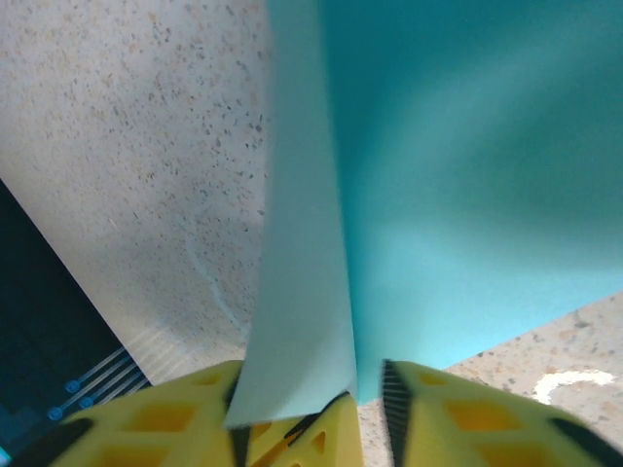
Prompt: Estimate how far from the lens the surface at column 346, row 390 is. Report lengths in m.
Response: around 0.135 metres

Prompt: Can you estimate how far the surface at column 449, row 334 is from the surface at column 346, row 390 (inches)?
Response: around 1.6 inches

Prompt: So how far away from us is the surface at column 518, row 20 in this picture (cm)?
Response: around 7.7 centimetres

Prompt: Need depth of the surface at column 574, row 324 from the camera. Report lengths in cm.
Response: around 10.4 centimetres

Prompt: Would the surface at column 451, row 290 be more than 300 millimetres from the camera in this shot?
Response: no

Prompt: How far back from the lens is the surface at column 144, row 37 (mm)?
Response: around 158 millimetres

